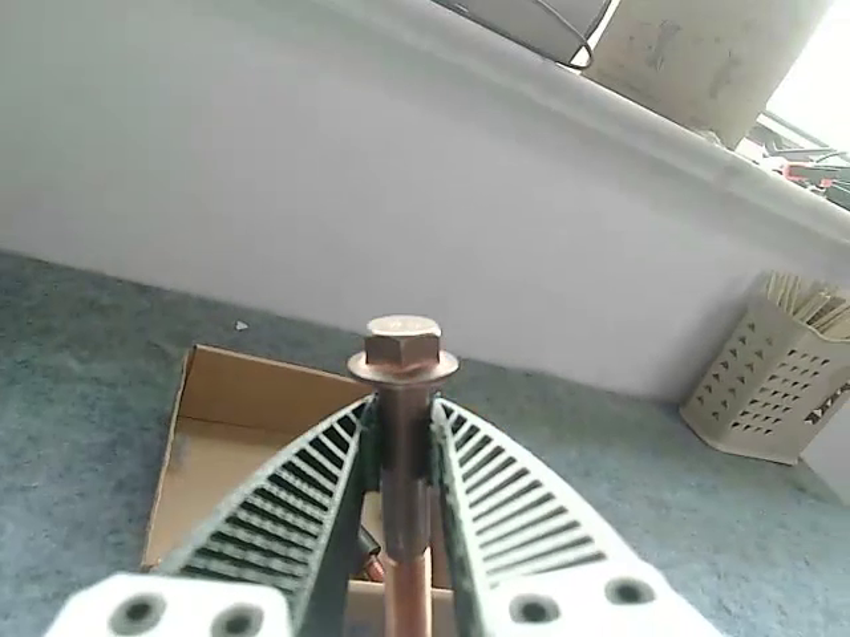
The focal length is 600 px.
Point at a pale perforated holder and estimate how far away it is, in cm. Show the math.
Position in the image: (782, 388)
Opposite edges: (730, 452), (813, 329)
Span in pixels = √((813 - 730)² + (452 - 329)²) = 148 px
Real span ≈ 15.5 cm
Distance = focal length · real span / span in pixels = 600 · 15.5 / 148 = 62.8 cm
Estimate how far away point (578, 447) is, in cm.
52.2
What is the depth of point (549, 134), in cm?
47.6
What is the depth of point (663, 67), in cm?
49.9
